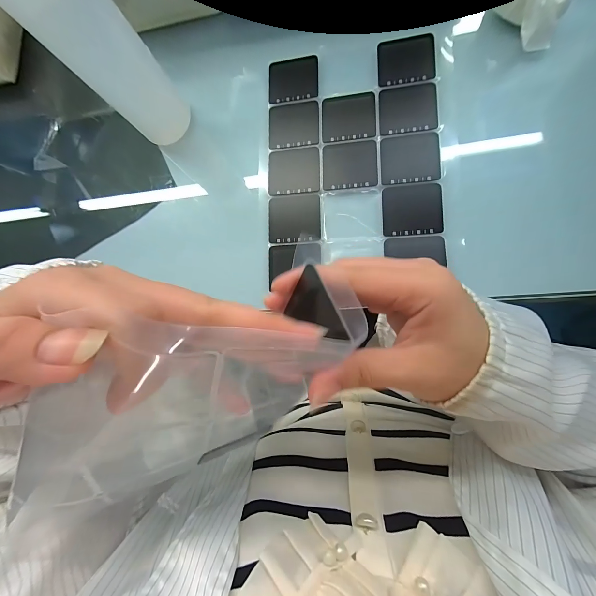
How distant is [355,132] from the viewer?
29.4 centimetres

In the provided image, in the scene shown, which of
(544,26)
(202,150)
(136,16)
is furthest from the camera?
(202,150)

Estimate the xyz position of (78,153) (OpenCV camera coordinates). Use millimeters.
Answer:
(-1111, -731, 1416)

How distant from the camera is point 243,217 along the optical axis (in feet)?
1.65

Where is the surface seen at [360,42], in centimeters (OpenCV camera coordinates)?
(6.7, -27.5, 30.1)

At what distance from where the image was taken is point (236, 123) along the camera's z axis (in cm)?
42.9

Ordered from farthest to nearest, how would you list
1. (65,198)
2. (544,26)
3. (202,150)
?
(65,198), (202,150), (544,26)

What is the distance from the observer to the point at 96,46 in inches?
8.86

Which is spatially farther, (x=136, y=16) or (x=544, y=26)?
(x=136, y=16)

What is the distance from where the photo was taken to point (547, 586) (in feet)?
0.41

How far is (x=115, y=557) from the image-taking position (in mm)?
191

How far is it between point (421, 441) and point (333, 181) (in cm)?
25.9

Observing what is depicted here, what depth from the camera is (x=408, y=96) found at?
287 millimetres

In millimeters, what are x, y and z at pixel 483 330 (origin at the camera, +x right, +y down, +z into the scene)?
(94, 17, 143)

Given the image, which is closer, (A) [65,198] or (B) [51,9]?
(B) [51,9]

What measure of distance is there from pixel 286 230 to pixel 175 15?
0.28m

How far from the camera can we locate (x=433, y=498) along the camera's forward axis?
0.18 m

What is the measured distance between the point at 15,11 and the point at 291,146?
0.22 m

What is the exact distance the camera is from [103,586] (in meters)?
0.17

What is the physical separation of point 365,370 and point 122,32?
0.33 meters

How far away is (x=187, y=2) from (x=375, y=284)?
1.339 feet

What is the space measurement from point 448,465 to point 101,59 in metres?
0.43

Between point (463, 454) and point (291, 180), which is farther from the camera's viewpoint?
point (291, 180)
